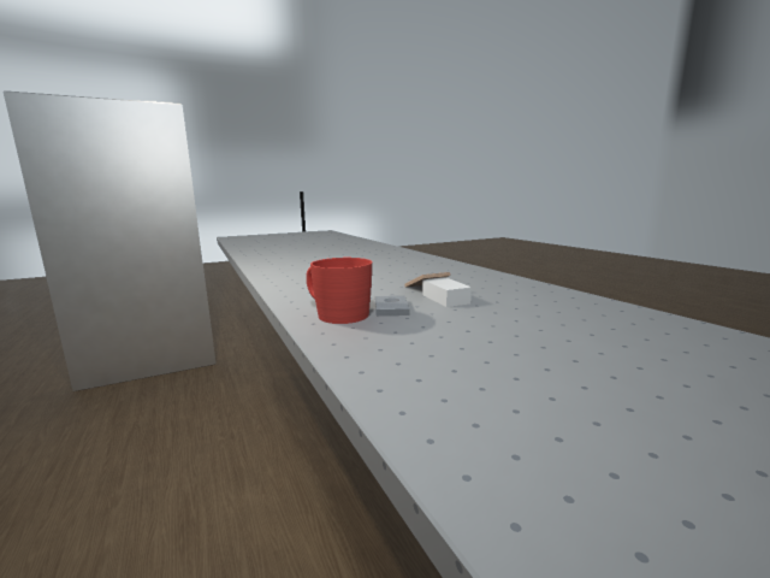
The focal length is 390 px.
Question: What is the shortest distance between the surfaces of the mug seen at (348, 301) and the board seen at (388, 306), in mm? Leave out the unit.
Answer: 9

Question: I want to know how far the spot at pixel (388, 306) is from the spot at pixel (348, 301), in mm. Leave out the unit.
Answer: 74

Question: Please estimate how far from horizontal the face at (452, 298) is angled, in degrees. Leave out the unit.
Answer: 90

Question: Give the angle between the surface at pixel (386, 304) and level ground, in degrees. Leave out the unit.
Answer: 3

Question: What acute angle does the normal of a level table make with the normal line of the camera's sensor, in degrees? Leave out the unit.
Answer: 76

